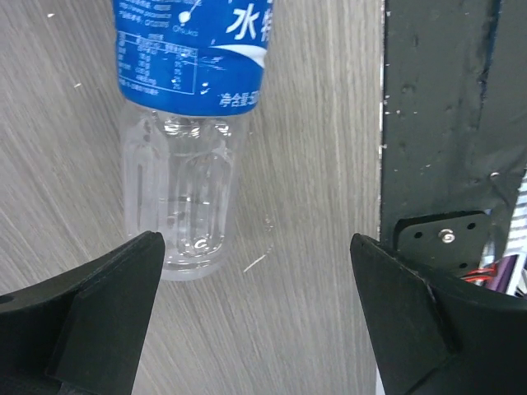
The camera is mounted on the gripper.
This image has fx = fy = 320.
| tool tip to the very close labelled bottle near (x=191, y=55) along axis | 4 centimeters. |
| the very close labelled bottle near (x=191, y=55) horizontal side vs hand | Left. |
